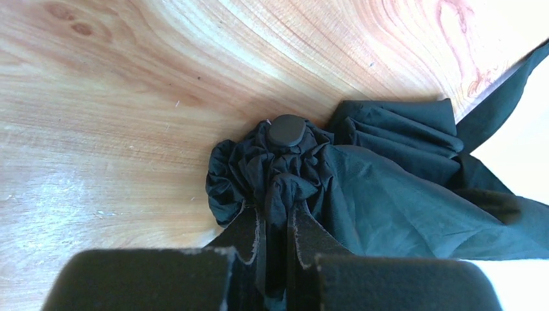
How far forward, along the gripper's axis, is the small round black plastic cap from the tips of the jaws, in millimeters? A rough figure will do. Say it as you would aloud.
seven millimetres
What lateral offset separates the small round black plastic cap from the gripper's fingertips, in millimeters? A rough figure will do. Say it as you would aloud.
right: five millimetres
